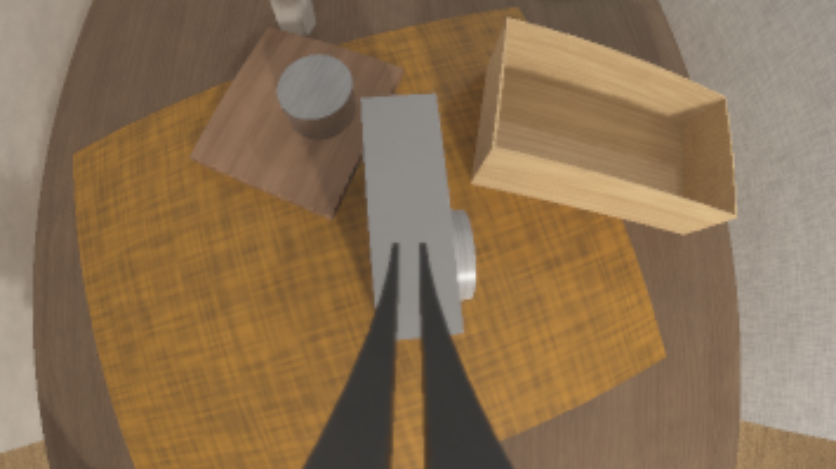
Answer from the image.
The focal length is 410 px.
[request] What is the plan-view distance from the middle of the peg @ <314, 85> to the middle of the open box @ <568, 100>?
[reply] 0.20 meters.
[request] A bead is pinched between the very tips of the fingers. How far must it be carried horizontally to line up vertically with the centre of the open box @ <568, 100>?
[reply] 0.18 meters.
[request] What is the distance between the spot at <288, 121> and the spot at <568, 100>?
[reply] 0.21 meters.
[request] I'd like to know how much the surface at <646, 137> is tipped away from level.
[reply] 0°.
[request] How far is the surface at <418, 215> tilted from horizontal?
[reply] 0°.
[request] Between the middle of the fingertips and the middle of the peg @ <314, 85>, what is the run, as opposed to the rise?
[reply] 0.13 meters.
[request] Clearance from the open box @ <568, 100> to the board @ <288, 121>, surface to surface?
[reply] 0.06 meters.
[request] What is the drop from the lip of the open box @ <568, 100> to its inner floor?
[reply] 0.06 meters.
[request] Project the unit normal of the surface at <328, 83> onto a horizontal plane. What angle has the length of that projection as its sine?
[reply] 0°.
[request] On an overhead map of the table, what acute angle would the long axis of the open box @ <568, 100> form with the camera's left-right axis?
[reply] 11°.
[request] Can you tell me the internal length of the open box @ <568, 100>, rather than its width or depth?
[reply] 0.18 meters.
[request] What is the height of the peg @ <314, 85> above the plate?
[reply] 0.03 meters.
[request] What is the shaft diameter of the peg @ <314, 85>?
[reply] 0.05 meters.
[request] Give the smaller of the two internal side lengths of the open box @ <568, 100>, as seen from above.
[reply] 0.09 meters.
